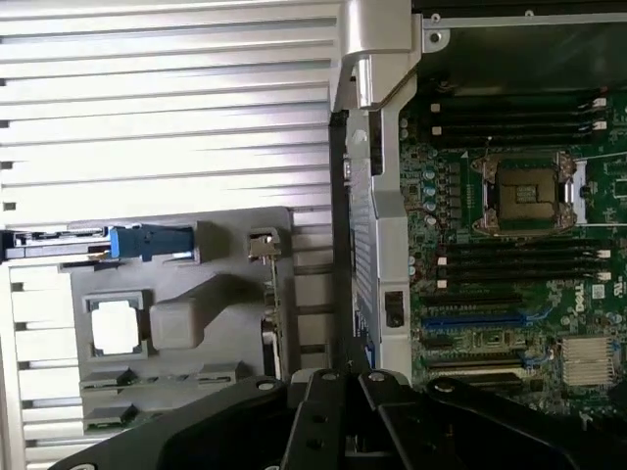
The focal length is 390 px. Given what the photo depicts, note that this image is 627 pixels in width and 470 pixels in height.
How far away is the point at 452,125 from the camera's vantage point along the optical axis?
35.5 centimetres

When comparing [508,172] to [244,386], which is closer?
[244,386]

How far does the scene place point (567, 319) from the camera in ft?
1.19

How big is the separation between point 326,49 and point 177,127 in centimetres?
16.0

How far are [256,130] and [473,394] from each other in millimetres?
319

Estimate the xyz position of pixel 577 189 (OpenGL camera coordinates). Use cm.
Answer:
(24.6, 4.7, -35.5)

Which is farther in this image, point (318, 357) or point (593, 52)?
point (318, 357)

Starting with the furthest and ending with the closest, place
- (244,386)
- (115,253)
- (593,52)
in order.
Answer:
1. (593,52)
2. (115,253)
3. (244,386)

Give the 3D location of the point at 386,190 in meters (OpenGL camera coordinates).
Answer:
(0.042, 0.028, -0.221)

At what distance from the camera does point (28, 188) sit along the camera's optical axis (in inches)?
14.60

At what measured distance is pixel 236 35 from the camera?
1.195 feet

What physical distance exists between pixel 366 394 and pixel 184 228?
259mm

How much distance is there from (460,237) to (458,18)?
20.4cm

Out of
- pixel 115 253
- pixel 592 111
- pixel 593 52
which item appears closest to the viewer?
pixel 115 253

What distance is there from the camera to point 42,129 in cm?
36.8

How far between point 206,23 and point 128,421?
1.253 feet

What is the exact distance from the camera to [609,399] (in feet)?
1.19

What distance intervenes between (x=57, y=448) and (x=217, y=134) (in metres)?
0.35

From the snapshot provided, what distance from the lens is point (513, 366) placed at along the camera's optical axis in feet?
1.20

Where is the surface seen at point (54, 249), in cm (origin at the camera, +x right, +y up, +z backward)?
(-14.8, -0.6, -21.9)

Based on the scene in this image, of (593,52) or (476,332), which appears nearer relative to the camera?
(593,52)

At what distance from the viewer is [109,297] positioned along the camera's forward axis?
0.36 meters

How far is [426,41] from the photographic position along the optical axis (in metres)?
0.21
